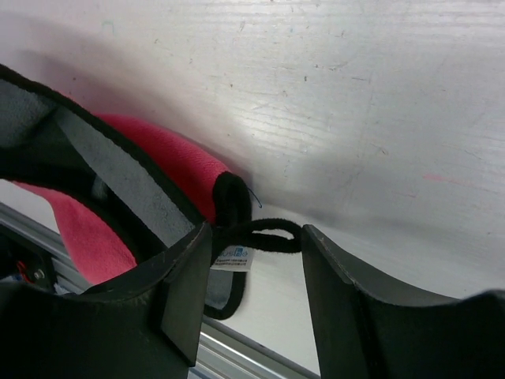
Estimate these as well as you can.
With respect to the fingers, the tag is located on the left.
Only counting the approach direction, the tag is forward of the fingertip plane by 0.02 m.
